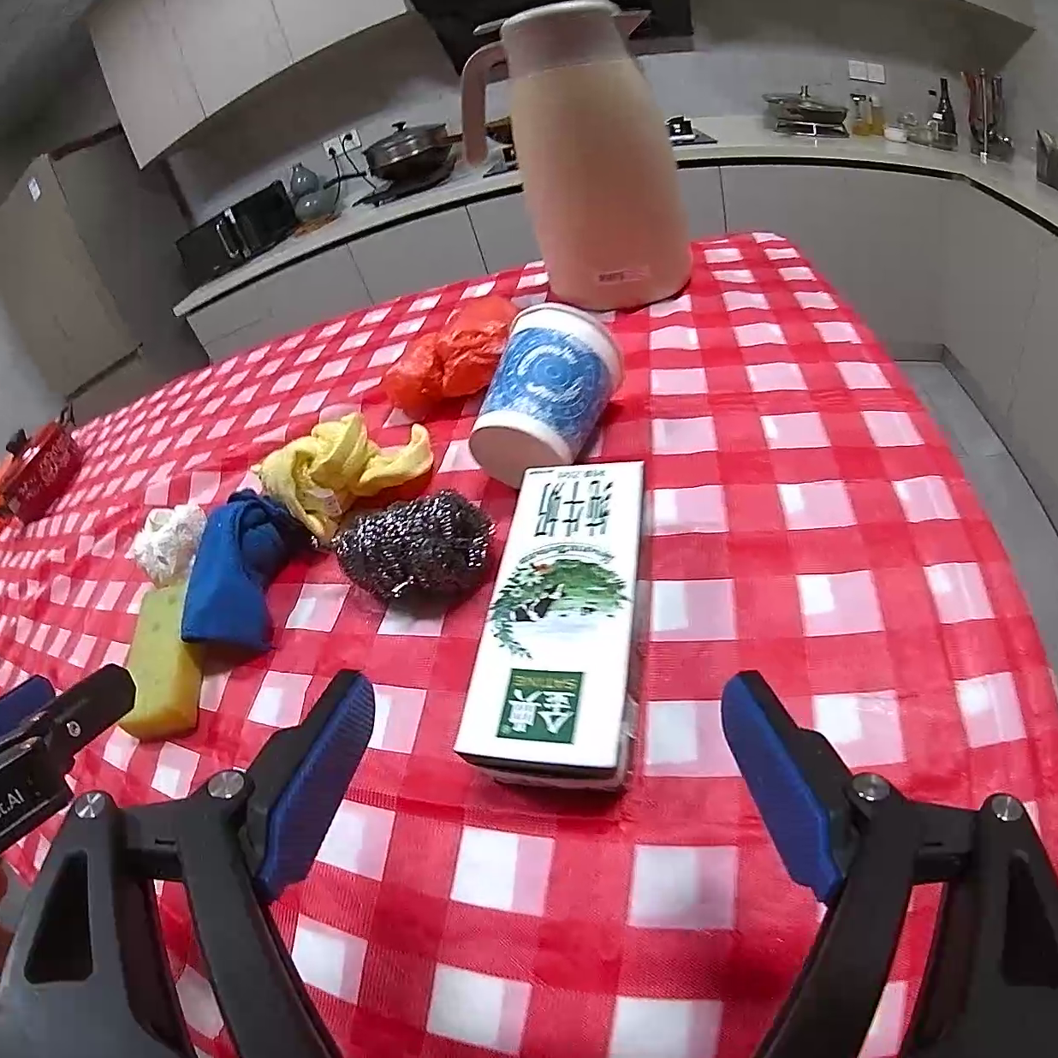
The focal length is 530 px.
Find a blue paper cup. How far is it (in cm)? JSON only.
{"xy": [556, 379], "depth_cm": 25.1}
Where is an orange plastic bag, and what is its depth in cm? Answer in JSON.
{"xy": [452, 360], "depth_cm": 32.5}
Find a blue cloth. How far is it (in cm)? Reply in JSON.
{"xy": [247, 542], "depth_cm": 25.9}
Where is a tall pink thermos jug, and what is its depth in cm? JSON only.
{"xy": [594, 151], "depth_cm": 29.9}
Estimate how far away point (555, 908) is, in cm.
14.4
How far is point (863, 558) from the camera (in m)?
0.201
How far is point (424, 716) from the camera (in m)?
0.205
